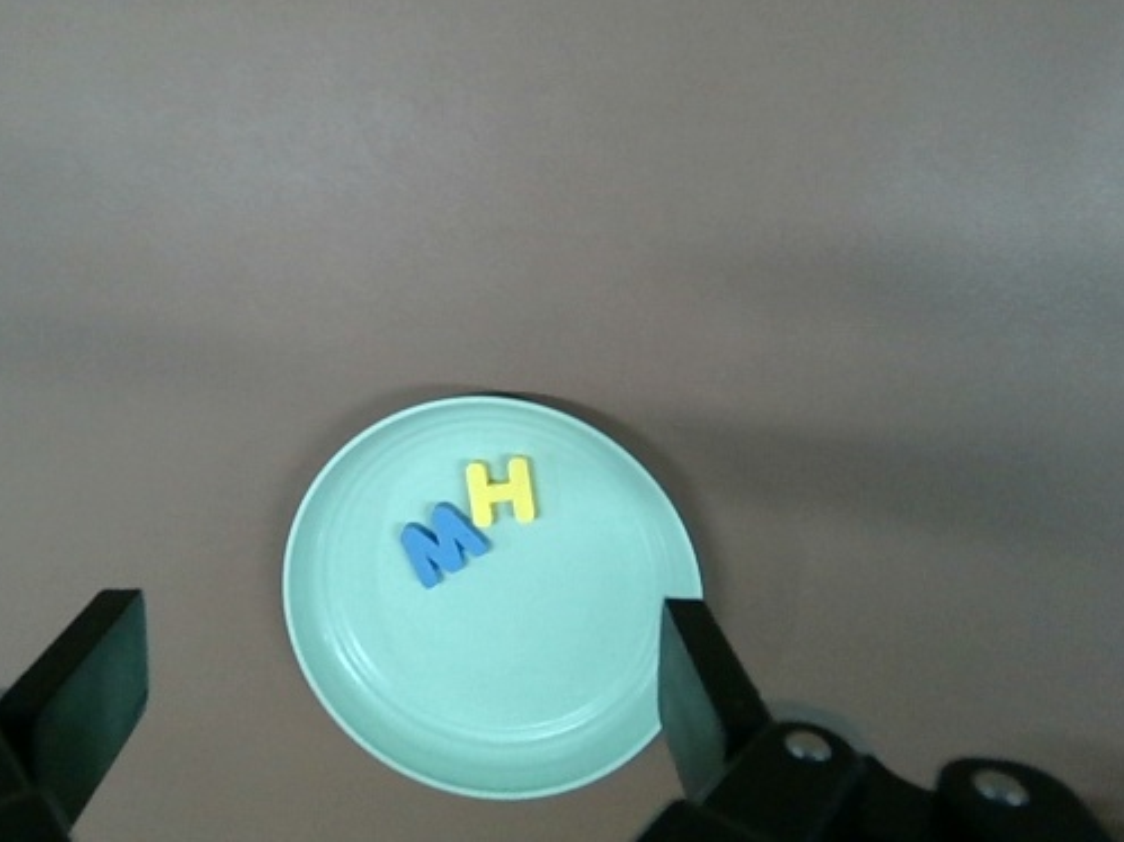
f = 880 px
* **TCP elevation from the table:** 26.3 cm
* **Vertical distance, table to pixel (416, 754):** 1.9 cm
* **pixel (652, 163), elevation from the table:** 0.0 cm
